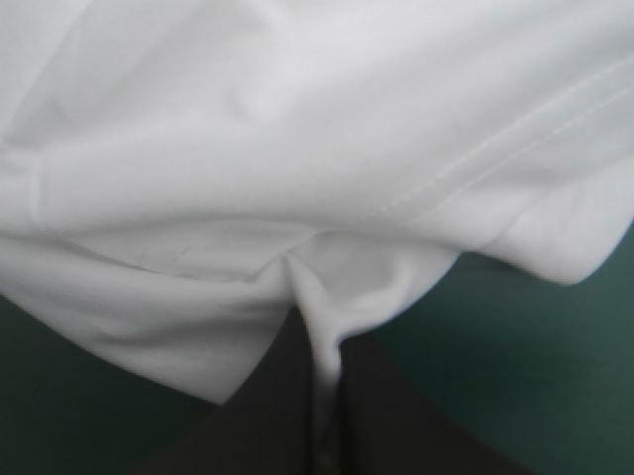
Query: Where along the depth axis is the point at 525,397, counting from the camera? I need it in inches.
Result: 4.9 inches
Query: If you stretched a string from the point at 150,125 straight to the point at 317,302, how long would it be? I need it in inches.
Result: 2.1 inches
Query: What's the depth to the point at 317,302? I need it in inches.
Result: 4.4 inches
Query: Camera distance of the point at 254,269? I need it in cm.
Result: 11.8 centimeters
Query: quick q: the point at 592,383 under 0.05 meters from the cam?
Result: No
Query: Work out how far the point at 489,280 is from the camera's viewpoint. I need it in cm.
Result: 12.5 centimeters
